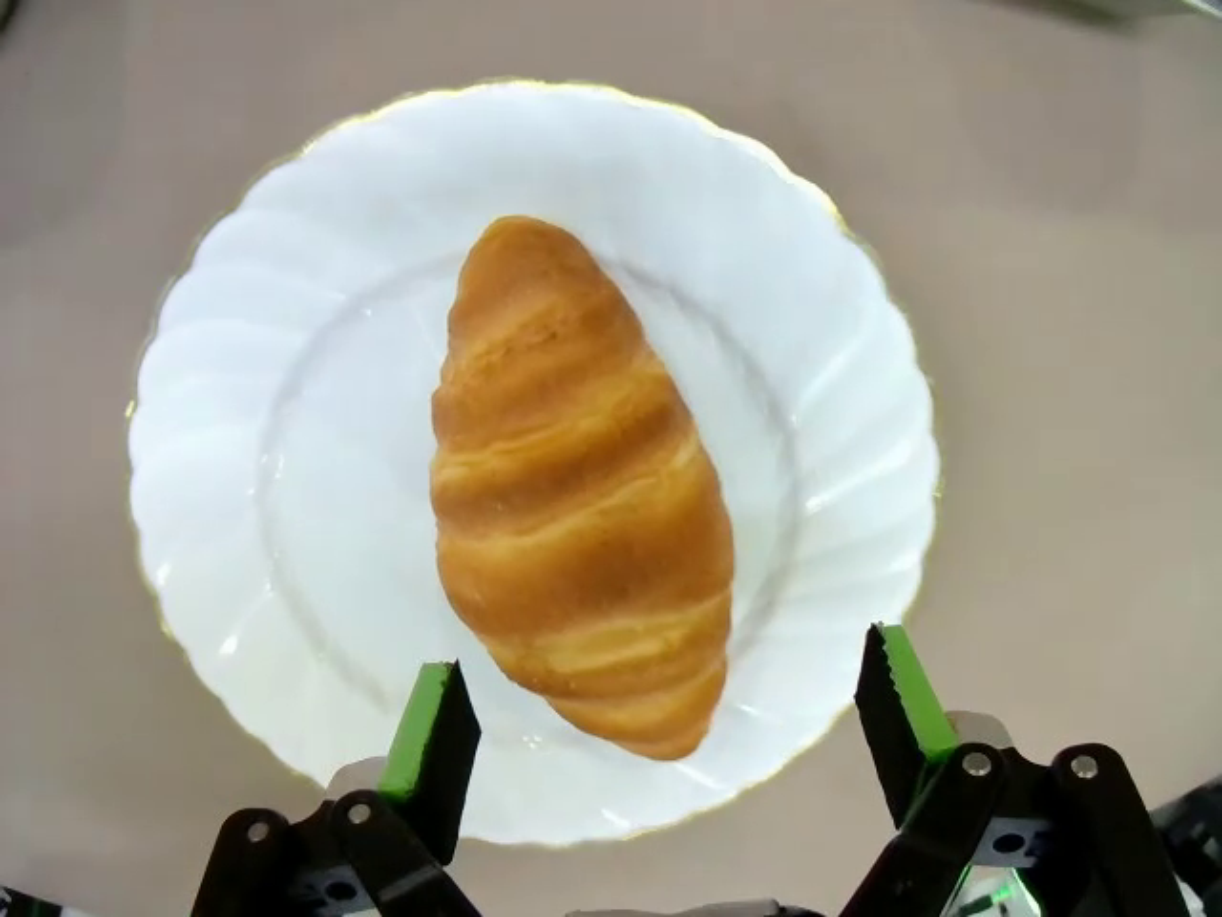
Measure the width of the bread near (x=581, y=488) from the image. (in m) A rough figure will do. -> 0.06m.
